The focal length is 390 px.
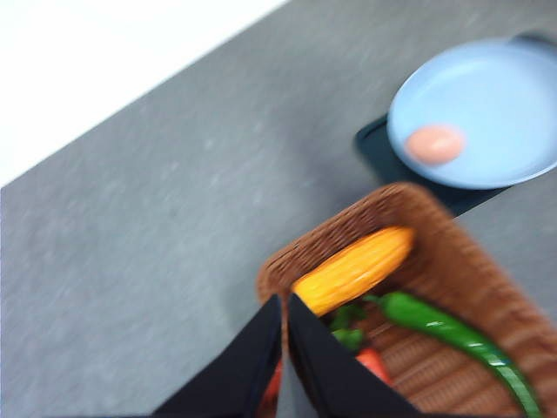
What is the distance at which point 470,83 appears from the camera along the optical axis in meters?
0.507

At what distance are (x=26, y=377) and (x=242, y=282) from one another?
324 millimetres

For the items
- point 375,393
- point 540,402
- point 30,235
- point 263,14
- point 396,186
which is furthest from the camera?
point 263,14

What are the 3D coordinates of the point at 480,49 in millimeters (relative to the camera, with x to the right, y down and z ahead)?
(244, -203, 507)

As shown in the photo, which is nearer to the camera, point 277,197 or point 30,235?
point 277,197

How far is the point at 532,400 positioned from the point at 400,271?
155 mm

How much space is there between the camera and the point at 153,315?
0.508 meters

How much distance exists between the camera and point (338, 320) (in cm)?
37.6

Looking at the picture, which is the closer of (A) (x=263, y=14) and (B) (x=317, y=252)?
(B) (x=317, y=252)

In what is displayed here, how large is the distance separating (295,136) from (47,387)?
466 millimetres

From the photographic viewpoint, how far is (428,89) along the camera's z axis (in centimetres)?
51.7

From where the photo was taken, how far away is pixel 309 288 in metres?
0.387

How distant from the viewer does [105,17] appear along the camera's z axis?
61.5 centimetres

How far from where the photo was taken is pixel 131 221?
0.597m

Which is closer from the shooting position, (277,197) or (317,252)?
(317,252)

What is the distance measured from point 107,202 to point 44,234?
12.1 centimetres

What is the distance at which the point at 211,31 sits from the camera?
708mm

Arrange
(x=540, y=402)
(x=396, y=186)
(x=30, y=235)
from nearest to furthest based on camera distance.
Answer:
(x=540, y=402) < (x=396, y=186) < (x=30, y=235)

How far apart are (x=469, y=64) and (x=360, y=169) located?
0.196 m

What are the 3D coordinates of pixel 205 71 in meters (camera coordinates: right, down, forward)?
(-0.150, -0.244, 0.709)

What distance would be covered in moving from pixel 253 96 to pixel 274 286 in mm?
349

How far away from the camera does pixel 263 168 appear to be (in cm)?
56.0

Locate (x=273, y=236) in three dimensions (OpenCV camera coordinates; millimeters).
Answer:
(-20, 36, 503)
